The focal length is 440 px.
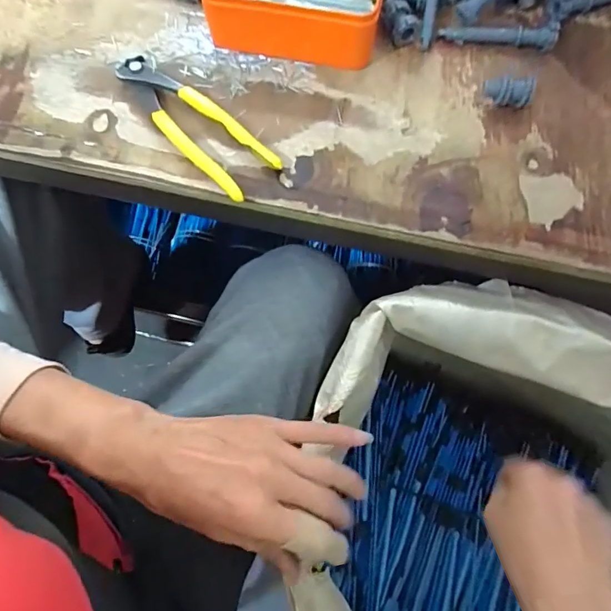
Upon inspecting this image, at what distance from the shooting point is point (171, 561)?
1.240 feet

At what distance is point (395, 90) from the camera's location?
373mm

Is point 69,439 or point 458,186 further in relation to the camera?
point 458,186

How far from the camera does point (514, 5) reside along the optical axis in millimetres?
385

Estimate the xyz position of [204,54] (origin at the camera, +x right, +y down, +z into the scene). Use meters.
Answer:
(-0.090, -0.222, 0.388)

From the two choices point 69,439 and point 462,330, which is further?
point 462,330

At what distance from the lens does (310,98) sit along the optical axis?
0.375 metres

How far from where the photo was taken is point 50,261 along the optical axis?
735 millimetres

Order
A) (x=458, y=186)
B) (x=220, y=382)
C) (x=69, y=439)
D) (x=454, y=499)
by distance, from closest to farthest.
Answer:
(x=69, y=439) < (x=458, y=186) < (x=220, y=382) < (x=454, y=499)

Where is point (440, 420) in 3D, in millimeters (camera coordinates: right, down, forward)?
(171, 146, 557)

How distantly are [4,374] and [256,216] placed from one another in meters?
0.216

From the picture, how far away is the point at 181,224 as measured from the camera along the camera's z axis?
3.504 ft

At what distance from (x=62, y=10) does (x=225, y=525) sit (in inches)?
18.23

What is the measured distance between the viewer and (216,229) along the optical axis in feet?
3.448

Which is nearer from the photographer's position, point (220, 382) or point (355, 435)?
point (355, 435)

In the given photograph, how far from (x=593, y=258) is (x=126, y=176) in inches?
14.46

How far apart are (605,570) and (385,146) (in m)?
0.335

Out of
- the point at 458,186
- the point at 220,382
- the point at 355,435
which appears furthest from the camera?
the point at 220,382

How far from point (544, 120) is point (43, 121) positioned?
0.417m

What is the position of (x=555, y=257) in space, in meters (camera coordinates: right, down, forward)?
(0.185, -0.036, 0.325)

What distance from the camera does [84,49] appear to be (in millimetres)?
392

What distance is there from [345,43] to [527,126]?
0.162 m

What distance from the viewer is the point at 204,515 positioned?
0.262 meters
